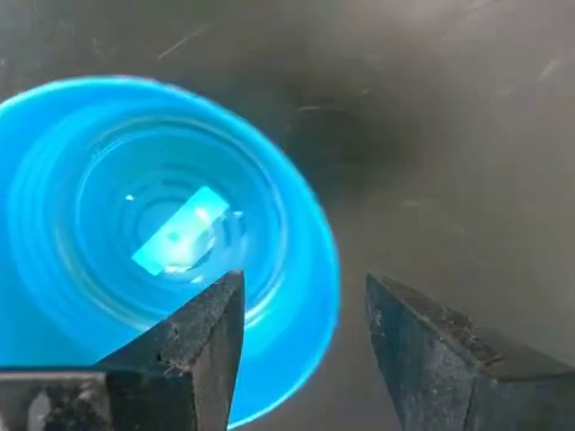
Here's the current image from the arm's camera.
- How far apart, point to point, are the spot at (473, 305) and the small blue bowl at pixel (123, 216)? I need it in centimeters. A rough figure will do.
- About 15 centimeters.
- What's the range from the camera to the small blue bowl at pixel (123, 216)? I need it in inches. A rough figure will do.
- About 6 inches.
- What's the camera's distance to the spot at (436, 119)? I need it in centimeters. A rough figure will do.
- About 14 centimeters.
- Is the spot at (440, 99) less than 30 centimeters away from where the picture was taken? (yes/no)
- Yes.
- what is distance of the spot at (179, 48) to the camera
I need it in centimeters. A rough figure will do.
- About 13 centimeters.
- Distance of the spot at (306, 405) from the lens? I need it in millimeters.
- About 191 millimeters.
